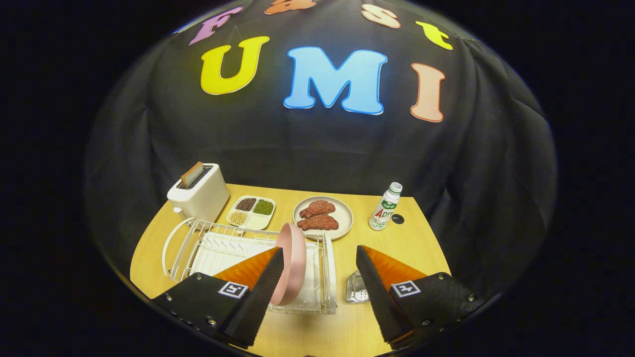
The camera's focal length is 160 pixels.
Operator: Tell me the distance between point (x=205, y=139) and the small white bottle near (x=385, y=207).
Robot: 77.4 centimetres
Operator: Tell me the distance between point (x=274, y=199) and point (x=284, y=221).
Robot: 14.2 centimetres
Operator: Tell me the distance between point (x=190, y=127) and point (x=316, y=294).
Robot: 85.8 centimetres
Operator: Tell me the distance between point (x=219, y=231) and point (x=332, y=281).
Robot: 40.0 centimetres
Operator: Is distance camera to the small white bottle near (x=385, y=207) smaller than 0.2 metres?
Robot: No
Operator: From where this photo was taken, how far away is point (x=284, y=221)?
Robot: 51.8 centimetres
